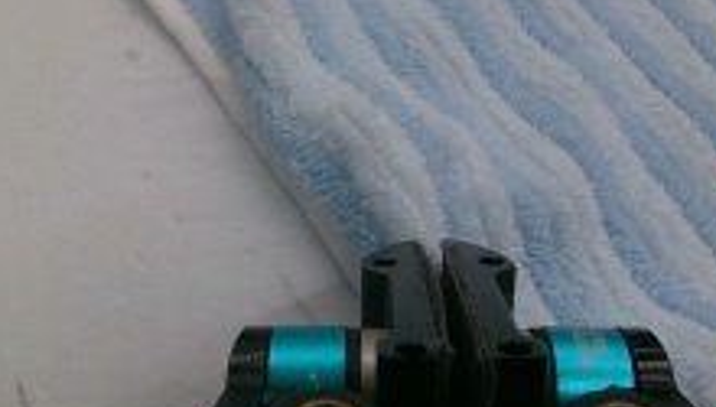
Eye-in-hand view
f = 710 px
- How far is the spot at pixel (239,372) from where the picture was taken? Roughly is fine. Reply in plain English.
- The spot at pixel (239,372) sits about 8 cm away.
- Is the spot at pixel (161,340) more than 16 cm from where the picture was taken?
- No
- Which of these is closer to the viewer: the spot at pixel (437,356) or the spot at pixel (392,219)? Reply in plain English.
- I'd say the spot at pixel (437,356).
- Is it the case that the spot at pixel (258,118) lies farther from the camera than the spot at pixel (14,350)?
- Yes
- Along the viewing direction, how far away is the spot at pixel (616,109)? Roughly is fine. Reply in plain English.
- It's 16 cm away.
